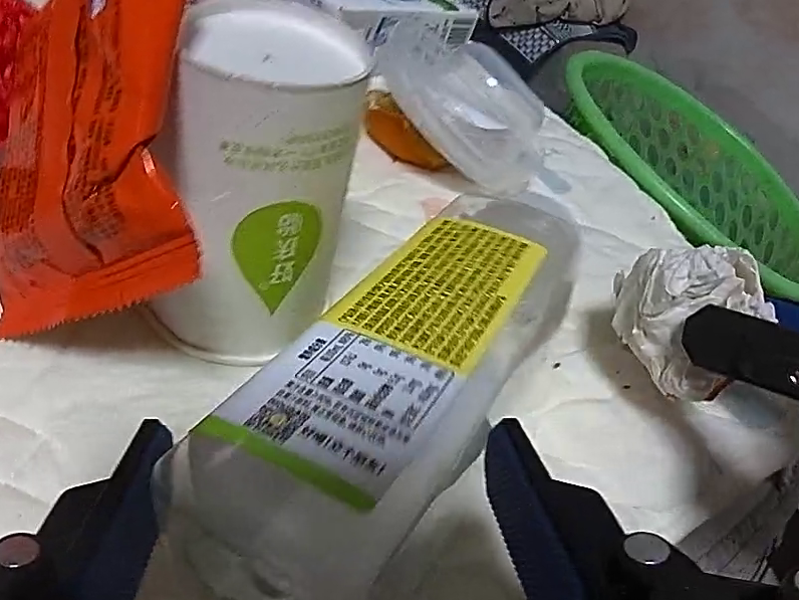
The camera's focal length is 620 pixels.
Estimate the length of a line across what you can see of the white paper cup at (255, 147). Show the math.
Actual size ≈ 10.3 cm
Edge pixels: (212, 360), (286, 2)
Size in pixels = sqrt((286 - 212)^2 + (360 - 2)^2) = 366 px
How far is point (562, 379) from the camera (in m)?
0.21
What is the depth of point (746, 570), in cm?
18.0
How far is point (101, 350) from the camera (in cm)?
16.9
